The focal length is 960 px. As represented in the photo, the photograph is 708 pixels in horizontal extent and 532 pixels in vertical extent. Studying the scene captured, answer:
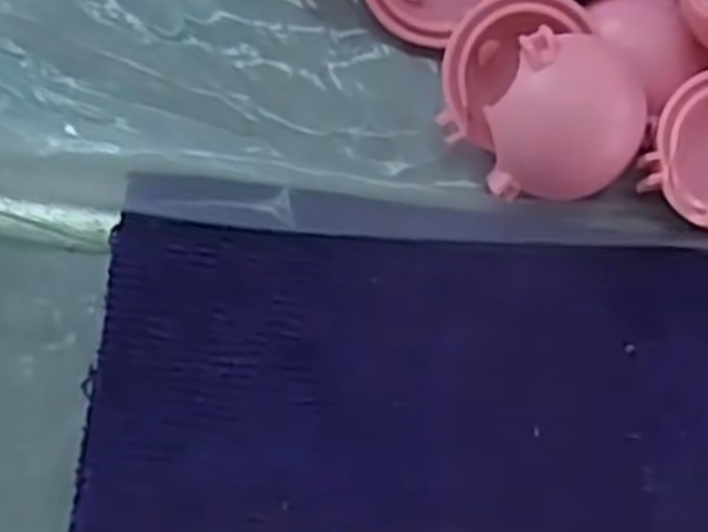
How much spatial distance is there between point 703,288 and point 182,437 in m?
0.096

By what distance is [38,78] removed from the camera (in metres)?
0.186

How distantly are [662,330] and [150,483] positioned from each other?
9.3 cm

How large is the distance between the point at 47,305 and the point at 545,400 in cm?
9.1

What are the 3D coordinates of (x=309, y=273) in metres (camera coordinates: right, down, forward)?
(-0.007, 0.002, 0.170)

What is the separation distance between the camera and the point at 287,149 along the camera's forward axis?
18.4 centimetres

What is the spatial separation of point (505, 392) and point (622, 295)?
0.027m

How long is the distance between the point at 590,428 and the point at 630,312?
0.022 m

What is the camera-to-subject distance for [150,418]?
165 mm

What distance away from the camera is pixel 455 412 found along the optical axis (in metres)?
0.167

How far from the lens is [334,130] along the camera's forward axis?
184 mm

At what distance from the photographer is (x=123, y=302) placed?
16.8 cm

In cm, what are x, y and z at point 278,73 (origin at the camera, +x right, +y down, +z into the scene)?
(-1.4, -3.6, 18.7)

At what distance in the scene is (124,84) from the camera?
18.6 cm

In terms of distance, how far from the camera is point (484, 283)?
171 millimetres

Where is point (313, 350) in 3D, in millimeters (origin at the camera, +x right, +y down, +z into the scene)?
(-7, 15, 169)

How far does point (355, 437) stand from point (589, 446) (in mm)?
41

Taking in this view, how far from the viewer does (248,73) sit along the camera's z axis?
187 mm
